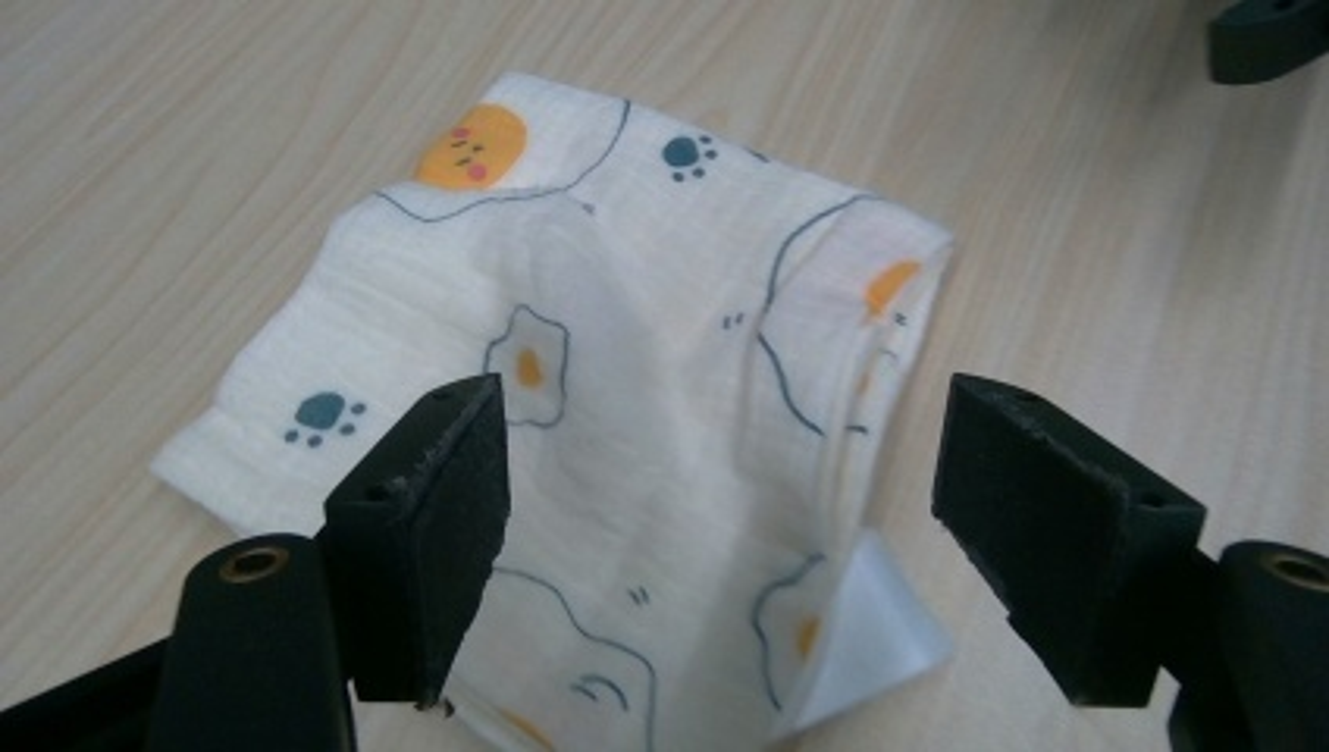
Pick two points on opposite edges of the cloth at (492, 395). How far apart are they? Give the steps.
Real span ≈ 14.5 cm
Opposite edges: (279, 313), (858, 536)
Span in pixels = √((858 − 279)² + (536 − 313)²) = 620 px
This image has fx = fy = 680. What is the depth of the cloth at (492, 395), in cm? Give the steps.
Depth = focal length × real span ÷ span in pixels = 680 × 14.5 ÷ 620 = 15.9 cm
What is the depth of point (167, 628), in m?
0.152
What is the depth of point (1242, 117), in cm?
19.2
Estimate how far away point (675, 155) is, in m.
0.186
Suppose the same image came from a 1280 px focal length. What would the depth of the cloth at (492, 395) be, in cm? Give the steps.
Depth = focal length × real span ÷ span in pixels = 1280 × 14.5 ÷ 620 = 29.9 cm
